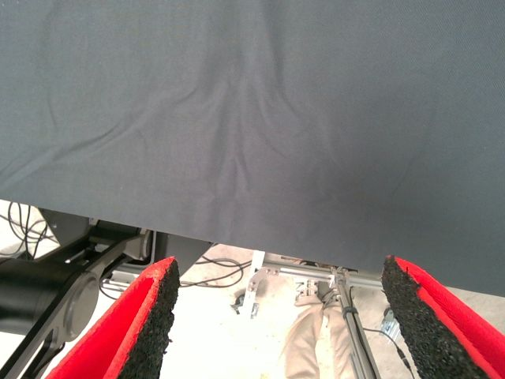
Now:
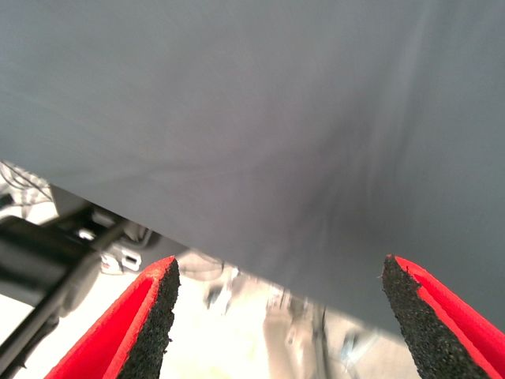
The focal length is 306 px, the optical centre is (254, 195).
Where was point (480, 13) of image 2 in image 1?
out of view
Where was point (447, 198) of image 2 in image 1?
[346, 107]
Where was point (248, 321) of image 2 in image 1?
[281, 317]
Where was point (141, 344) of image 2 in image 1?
on the gripper
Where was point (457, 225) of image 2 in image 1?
[369, 133]
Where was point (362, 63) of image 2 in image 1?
out of view
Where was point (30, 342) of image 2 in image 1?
[35, 369]
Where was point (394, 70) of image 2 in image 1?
out of view
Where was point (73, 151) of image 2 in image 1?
out of view
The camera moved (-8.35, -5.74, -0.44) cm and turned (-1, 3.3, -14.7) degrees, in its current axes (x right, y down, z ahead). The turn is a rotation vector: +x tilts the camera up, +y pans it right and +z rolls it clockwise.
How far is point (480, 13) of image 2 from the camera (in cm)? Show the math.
In image 1: out of view, so can't triangulate
Depth: about 19.5 cm
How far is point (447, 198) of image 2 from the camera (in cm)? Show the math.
In image 1: (346, 107)
Lens distortion: small
Without the rotation = (346, 107) rotated by (1, -3.3, 14.7) degrees = (347, 127)
Disparity in x = 347 - 447 = -100 px
Pixels from centre = 347 - 254 = 93 px
Depth = (focal length * move right - pixels from centre * move ahead) / disparity = (306 * (-8.35) - 93 * (-0.44)) / (-100) = (-2555.1 - (-40.92)) / (-100) = -2514.18 / (-100) = 25.1 cm
